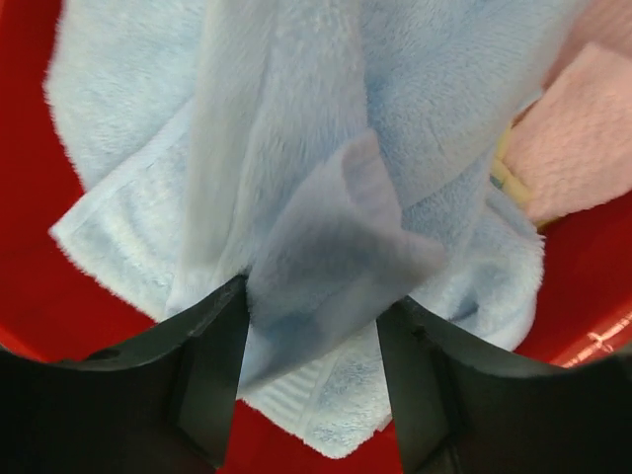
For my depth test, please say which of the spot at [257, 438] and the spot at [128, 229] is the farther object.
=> The spot at [257, 438], I'd say.
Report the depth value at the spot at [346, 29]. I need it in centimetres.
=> Somewhere near 11cm.
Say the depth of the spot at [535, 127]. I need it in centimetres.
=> The camera is 15cm from the spot at [535, 127].
